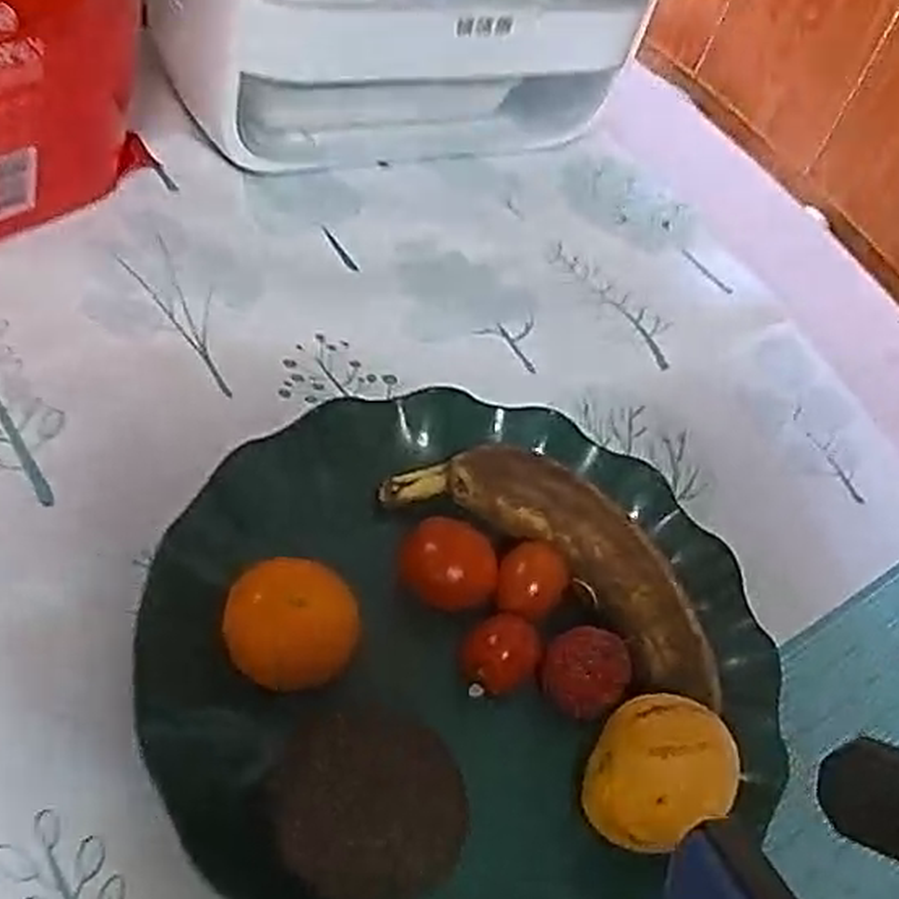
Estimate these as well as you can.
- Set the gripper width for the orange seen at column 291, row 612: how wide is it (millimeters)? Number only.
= 46
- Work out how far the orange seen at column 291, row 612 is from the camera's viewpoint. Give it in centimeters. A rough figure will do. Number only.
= 33
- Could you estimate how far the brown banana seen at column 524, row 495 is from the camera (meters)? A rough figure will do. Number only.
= 0.37
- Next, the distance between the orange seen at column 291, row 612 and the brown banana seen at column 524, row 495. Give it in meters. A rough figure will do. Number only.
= 0.11
